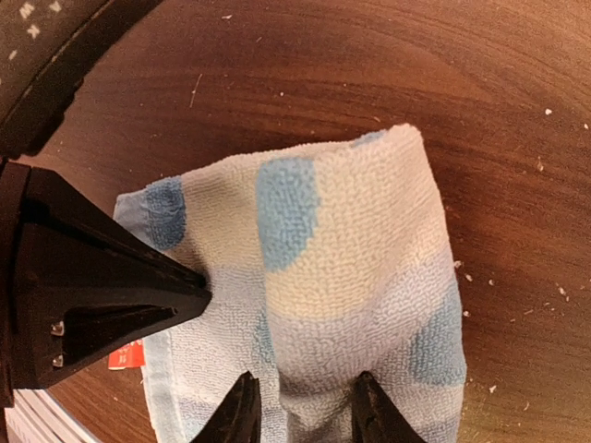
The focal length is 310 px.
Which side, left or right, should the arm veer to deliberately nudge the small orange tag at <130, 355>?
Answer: left
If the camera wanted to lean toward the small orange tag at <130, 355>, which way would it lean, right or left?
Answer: left
